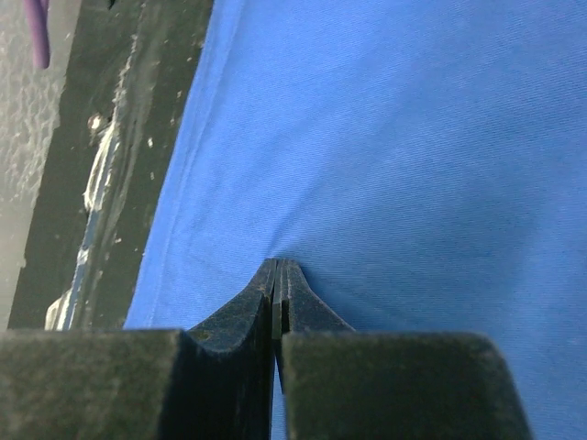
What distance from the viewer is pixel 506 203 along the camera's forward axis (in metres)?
0.11

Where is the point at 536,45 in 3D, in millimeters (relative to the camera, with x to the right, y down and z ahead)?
(75, -55, 110)

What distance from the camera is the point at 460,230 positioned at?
0.12 metres

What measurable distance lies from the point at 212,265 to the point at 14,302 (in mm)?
189

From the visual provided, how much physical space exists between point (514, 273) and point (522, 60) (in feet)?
0.22

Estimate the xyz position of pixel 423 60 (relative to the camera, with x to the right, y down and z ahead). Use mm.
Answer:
(45, -57, 126)

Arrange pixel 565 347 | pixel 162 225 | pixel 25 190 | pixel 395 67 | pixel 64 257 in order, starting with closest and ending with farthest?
pixel 565 347
pixel 395 67
pixel 162 225
pixel 64 257
pixel 25 190

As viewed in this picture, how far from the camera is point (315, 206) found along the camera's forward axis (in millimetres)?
145

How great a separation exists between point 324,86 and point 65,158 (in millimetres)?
184

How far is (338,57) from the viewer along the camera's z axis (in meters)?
0.14

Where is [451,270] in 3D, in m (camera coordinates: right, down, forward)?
(0.052, 0.016, 0.120)

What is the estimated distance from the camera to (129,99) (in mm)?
206

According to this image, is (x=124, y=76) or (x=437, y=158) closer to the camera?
(x=437, y=158)

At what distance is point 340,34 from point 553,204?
0.319ft

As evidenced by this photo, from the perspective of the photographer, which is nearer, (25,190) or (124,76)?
(124,76)

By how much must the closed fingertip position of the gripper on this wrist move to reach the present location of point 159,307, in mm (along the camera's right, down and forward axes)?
(-64, 26, 37)

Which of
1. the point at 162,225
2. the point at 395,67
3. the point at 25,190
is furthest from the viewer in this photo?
the point at 25,190

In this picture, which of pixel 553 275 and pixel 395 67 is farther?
pixel 395 67

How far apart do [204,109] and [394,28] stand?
0.310ft

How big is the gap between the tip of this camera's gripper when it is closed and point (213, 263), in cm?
3.7

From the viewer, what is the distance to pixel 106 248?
0.703 ft

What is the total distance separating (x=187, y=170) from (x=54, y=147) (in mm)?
124

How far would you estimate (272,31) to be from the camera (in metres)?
0.16

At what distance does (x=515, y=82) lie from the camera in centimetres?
11.3

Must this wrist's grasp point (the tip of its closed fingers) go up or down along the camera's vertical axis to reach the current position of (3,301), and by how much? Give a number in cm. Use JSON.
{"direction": "down", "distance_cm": 4.1}

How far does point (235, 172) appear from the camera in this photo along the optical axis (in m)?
0.16

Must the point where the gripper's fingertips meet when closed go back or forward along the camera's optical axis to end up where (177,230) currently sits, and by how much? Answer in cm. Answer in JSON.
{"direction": "forward", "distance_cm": 3.3}
